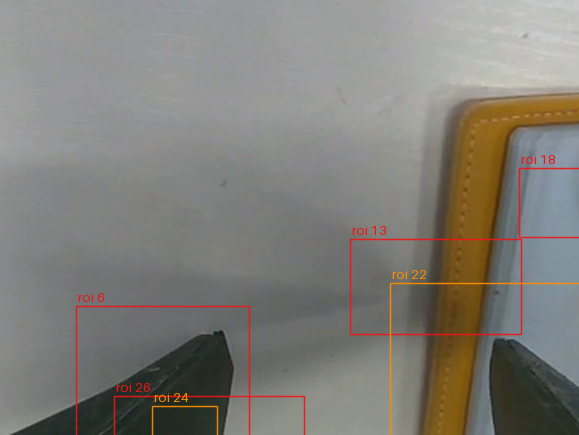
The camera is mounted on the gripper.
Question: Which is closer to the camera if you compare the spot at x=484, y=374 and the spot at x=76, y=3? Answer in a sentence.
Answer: The spot at x=76, y=3 is closer to the camera.

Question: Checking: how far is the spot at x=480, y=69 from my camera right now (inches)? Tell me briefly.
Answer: 5.7 inches from the camera.

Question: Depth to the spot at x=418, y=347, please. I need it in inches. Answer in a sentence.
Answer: It's roughly 6.7 inches from the lens.

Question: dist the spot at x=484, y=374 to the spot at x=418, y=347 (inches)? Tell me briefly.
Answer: Close to 0.7 inches.

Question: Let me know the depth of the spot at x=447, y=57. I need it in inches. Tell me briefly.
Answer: Depth: 5.6 inches.

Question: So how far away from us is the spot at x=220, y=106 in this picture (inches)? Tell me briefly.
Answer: Approximately 5.3 inches.

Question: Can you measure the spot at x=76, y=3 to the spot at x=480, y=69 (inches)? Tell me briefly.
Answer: About 3.1 inches.

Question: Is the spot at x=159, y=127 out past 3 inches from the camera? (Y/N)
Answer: Y.

